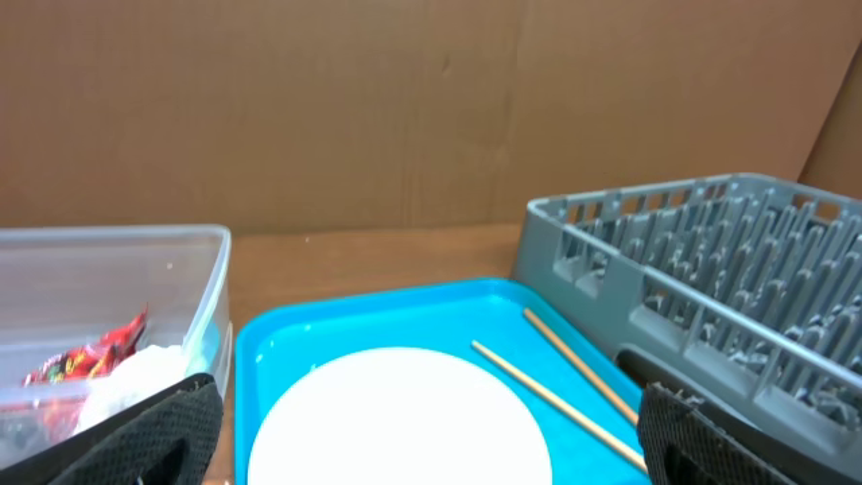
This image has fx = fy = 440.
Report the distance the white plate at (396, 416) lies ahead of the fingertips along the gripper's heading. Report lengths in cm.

~16.4 centimetres

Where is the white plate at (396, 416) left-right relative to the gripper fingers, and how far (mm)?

left by 26 millimetres

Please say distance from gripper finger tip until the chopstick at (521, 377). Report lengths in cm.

~29.4 centimetres

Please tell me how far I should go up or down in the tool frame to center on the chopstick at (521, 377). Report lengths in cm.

down by 19.1 centimetres

